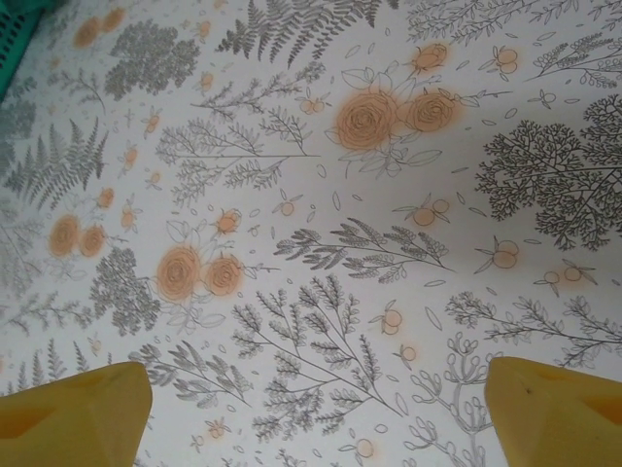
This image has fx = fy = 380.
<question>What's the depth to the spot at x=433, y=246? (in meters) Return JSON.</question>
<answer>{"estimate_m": 0.211}</answer>
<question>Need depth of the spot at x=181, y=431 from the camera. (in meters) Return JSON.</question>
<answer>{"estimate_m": 0.245}</answer>
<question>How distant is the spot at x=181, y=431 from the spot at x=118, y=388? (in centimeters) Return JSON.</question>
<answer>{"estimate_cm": 19.7}</answer>
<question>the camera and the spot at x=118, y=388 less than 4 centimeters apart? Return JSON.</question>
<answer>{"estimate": false}</answer>
